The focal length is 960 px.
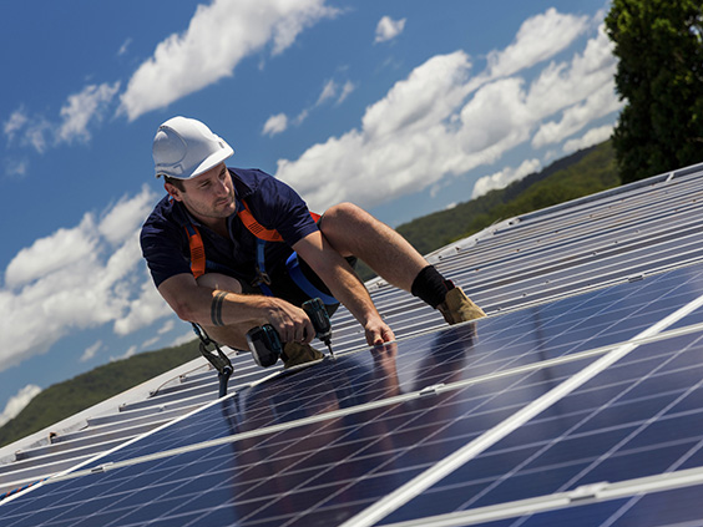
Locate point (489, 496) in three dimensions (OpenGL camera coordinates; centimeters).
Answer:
(36, -61, -250)

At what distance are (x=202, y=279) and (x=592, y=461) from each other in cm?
535

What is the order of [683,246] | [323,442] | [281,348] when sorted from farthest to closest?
[683,246] → [281,348] → [323,442]

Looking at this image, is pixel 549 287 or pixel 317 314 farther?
pixel 549 287

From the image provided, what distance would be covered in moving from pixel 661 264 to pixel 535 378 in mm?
3433

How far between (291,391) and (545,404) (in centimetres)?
276

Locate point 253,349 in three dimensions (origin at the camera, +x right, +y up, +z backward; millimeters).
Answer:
(-658, -579, -6408)

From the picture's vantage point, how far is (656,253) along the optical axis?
792cm

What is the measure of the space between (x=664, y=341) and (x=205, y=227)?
441 centimetres

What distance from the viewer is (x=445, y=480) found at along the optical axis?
2.78m

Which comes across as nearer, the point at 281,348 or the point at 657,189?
the point at 281,348

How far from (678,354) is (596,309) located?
1.86m

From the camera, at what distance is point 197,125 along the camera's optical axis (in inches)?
277

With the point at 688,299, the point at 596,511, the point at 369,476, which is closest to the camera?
the point at 596,511

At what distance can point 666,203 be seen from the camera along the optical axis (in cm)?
1386

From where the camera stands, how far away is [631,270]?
7188 mm

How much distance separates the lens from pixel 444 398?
3.96 meters

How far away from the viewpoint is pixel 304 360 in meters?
7.20

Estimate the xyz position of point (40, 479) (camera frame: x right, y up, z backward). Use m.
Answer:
(-2.18, -1.51, -6.63)

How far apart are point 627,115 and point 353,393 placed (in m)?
39.4

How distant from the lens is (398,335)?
303 inches

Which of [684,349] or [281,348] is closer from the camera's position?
[684,349]

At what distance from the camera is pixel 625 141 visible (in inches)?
1646
